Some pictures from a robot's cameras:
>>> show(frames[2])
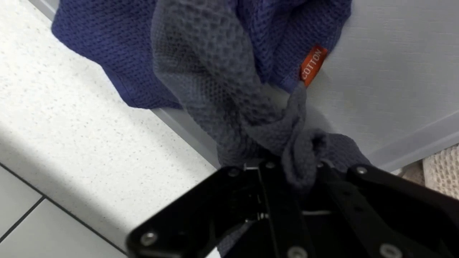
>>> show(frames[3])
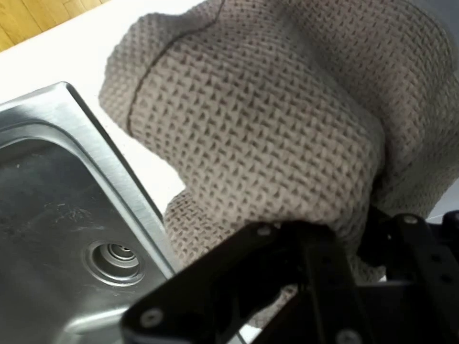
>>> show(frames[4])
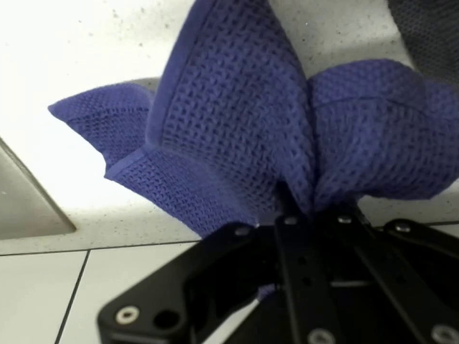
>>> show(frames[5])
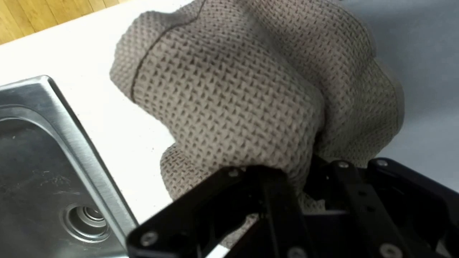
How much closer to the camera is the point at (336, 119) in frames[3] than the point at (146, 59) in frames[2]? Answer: 0.102 metres.
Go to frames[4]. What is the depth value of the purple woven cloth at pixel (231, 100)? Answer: 0.142 metres.
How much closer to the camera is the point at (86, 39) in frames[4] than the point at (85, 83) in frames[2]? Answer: 0.077 metres.
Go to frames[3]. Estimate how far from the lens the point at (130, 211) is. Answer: 0.429 metres.
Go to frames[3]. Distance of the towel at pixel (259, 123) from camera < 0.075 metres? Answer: No.
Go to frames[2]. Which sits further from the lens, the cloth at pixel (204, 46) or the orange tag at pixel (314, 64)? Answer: The orange tag.
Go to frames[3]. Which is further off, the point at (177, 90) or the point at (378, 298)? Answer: The point at (177, 90).
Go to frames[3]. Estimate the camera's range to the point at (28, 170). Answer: 0.576 metres.
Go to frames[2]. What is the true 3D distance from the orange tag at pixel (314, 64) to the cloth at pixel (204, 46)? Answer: 0.128 metres.
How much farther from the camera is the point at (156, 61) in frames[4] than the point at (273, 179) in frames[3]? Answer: 0.102 metres.
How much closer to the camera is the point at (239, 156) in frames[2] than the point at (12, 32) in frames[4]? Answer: 0.051 metres.
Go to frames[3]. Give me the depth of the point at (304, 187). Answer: 0.119 metres.
